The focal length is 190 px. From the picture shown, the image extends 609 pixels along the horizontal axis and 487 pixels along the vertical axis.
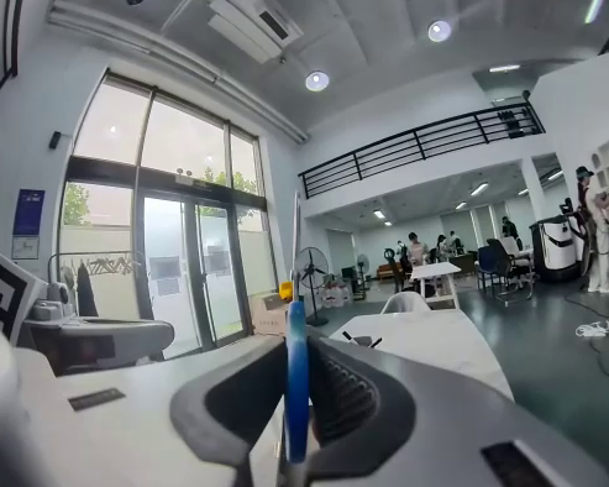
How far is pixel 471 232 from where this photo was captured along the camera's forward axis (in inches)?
212.20

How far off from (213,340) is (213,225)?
1753mm

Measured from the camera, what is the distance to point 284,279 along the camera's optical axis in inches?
144.19

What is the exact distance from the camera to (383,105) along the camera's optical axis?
3.629 m

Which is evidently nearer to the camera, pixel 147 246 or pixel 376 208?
pixel 147 246

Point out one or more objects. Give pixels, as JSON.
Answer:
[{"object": "scissors", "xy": [295, 308]}]

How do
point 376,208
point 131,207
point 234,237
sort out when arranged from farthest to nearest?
point 376,208 > point 234,237 > point 131,207

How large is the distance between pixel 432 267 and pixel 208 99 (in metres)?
4.665

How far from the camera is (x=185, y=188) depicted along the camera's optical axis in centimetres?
244.2

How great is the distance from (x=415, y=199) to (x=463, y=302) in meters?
2.789

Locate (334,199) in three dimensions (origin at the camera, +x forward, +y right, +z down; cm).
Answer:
(419.8, 67.9, -100.6)

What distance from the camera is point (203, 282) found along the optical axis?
2462 millimetres

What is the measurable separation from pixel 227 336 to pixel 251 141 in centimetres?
413.3

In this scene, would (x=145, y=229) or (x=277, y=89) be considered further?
(x=277, y=89)

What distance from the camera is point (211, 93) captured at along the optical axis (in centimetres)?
272.7

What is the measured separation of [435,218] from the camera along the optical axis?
228.27 inches

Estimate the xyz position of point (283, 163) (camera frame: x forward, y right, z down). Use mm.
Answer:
(4390, -512, -1965)

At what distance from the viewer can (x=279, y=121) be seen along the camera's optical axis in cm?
406.4
